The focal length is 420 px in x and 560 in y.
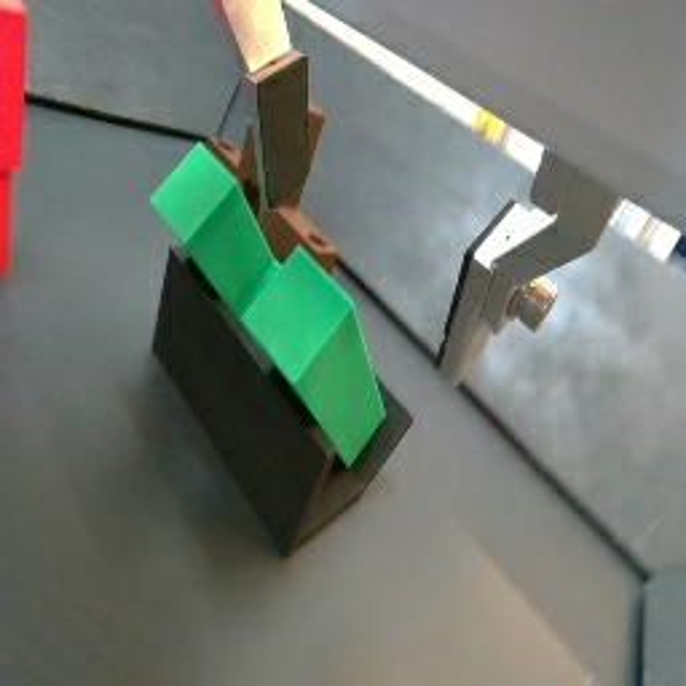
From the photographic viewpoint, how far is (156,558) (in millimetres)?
159

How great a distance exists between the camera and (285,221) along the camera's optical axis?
1.227 ft

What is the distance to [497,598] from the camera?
224 millimetres

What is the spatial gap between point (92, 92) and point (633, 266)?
529mm

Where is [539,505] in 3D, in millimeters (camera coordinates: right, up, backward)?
(150, -87, -305)

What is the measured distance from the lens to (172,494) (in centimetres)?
18.0

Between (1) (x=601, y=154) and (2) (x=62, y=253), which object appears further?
(2) (x=62, y=253)

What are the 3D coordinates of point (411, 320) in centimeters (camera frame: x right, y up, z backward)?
(7.2, 1.8, -39.8)

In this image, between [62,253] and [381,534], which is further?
[62,253]

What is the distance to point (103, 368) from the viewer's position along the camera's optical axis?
0.21 meters

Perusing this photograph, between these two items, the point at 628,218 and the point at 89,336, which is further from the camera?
the point at 628,218

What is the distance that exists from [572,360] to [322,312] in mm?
297

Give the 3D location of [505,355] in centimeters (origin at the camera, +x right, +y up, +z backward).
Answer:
(15.0, -0.6, -37.0)

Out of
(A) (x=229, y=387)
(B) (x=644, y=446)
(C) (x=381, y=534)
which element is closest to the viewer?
(A) (x=229, y=387)

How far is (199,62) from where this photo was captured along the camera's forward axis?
19.98 inches

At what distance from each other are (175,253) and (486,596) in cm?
21.0

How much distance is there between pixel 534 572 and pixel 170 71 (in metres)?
0.51

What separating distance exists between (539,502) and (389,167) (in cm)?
29.9

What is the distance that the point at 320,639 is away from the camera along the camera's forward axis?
0.546 ft

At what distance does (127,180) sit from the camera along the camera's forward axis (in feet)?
1.18

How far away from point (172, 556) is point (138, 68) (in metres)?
0.43

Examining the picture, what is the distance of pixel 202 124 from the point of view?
0.51 metres

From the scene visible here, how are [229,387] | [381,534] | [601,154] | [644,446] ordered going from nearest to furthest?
[601,154]
[229,387]
[381,534]
[644,446]
